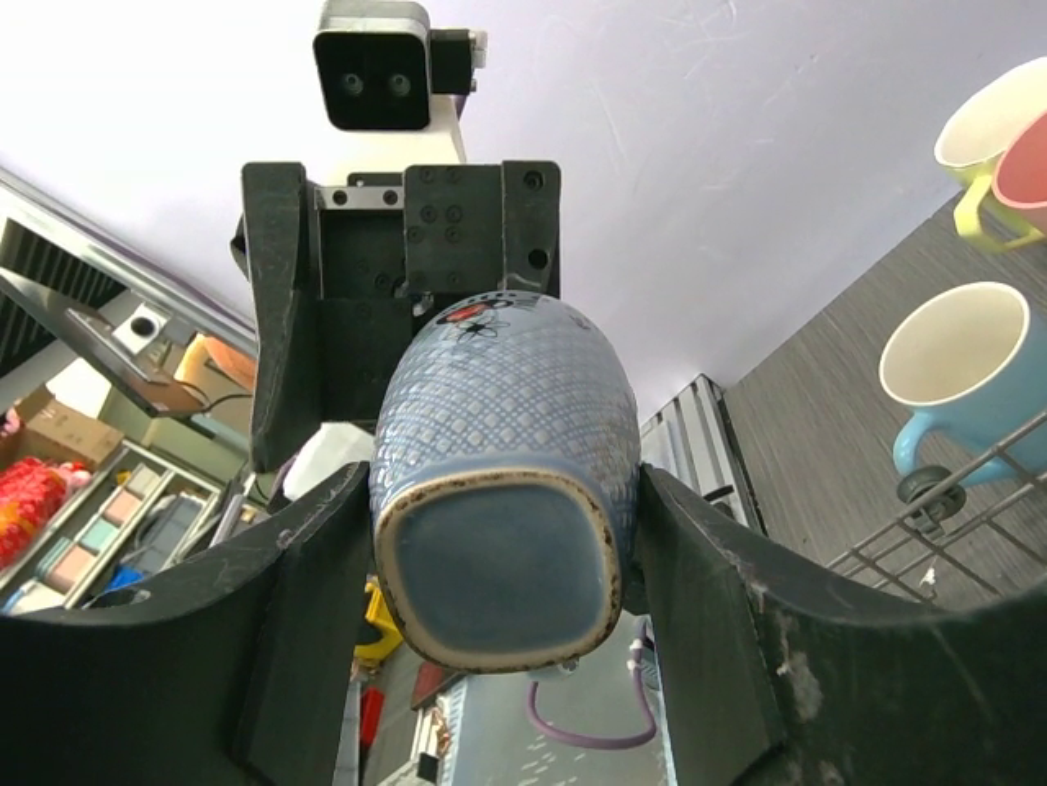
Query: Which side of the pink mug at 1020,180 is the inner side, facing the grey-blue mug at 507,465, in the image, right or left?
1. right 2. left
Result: 2. left
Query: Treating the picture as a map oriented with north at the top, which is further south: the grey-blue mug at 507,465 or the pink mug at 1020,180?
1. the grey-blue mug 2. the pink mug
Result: 1. the grey-blue mug
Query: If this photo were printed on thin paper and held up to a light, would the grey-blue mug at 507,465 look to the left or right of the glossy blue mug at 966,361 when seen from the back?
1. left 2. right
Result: 2. right
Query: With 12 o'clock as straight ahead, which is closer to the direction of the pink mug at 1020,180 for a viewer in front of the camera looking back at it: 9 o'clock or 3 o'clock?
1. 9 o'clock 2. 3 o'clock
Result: 1. 9 o'clock
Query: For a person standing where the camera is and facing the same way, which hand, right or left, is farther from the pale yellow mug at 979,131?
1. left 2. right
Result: 1. left
